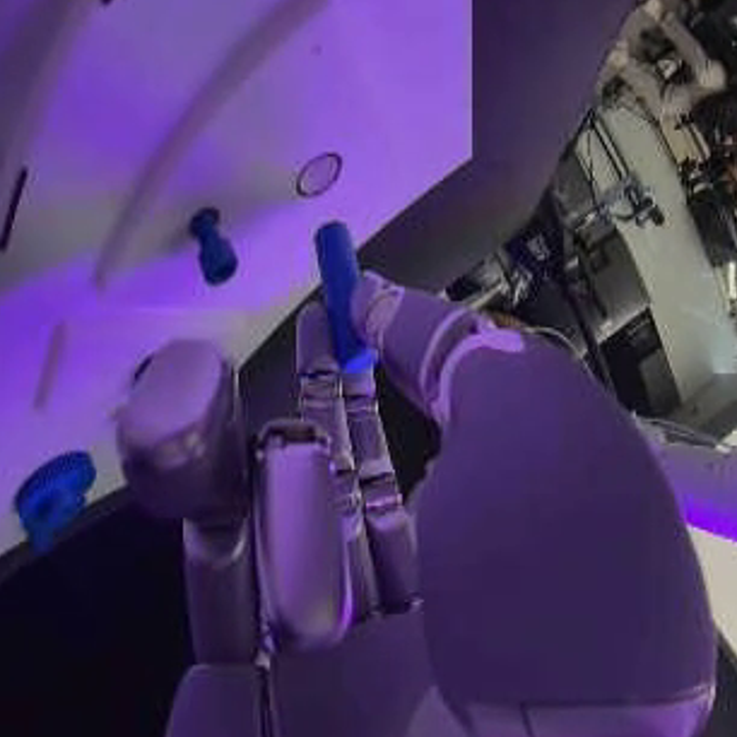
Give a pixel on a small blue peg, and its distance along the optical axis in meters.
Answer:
(215, 246), 0.111 meters

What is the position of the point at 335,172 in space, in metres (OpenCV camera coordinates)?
(-0.017, -0.074, 0.145)

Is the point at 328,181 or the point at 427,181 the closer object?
the point at 328,181

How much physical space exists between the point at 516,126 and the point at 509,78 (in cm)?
6.7

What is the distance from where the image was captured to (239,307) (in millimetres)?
195

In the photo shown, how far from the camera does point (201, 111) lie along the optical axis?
8.0 centimetres

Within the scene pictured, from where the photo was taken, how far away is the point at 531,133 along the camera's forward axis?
0.229 meters

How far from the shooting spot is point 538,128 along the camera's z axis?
22.5 cm

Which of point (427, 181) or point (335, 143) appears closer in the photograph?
point (335, 143)

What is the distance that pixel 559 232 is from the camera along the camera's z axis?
1.699 ft

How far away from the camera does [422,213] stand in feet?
0.846

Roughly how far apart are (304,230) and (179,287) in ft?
0.222

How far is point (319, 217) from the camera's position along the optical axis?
0.169 meters

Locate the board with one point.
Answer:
[227, 15]

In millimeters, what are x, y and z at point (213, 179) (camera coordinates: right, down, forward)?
(-55, -53, 103)

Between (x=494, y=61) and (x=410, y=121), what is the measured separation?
0.052m

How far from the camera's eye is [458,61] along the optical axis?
0.123m

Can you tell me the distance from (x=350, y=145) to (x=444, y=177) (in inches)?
4.40

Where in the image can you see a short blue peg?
(338,290)

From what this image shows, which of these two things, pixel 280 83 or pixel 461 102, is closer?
pixel 280 83
